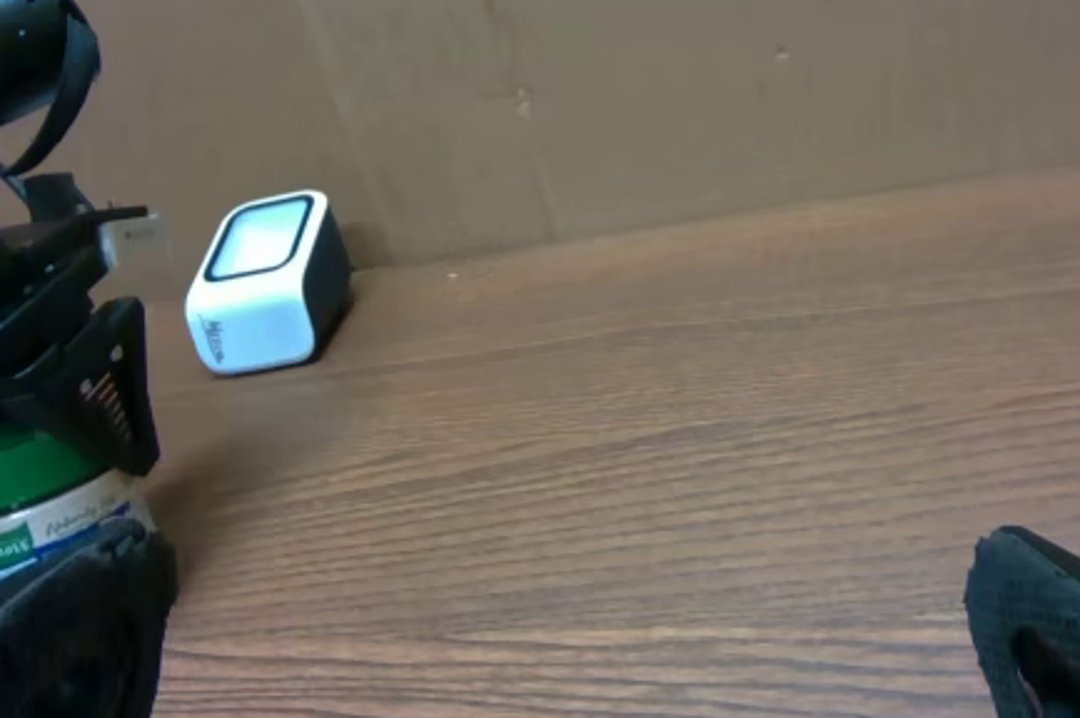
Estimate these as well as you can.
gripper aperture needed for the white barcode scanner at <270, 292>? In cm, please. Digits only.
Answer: 11.7
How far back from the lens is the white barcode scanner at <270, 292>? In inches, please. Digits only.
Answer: 21.6
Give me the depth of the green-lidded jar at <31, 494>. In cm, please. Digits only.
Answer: 32.9
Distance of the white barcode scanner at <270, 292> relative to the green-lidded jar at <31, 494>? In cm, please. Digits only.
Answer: 23.3
